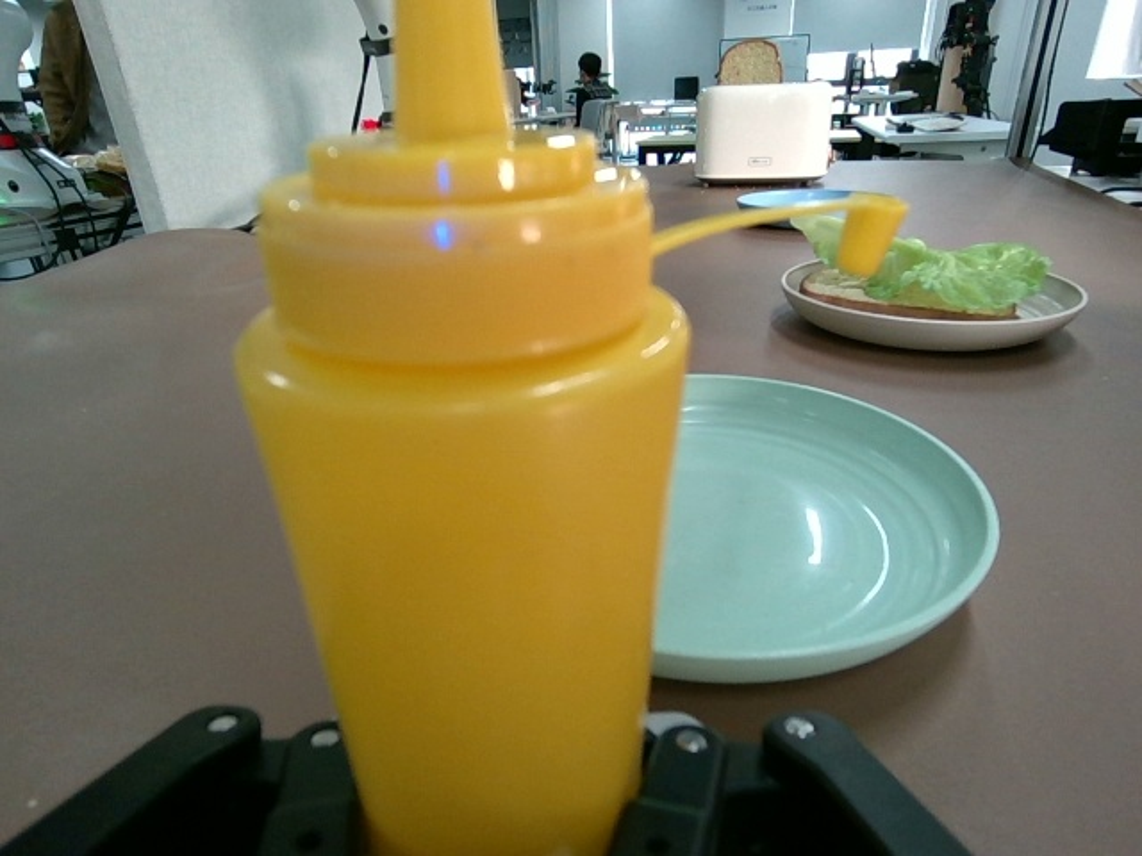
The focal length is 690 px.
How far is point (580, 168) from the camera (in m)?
0.063
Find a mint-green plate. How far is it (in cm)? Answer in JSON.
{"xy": [834, 530], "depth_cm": 25.6}
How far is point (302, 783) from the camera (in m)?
0.103
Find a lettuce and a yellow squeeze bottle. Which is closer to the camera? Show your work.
Lettuce: at (985, 277), depth ~ 46.0 cm
Yellow squeeze bottle: at (461, 370), depth ~ 6.0 cm
Compare the depths: 6.0 < 46.0
Closer: yellow squeeze bottle
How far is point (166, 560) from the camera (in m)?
0.271
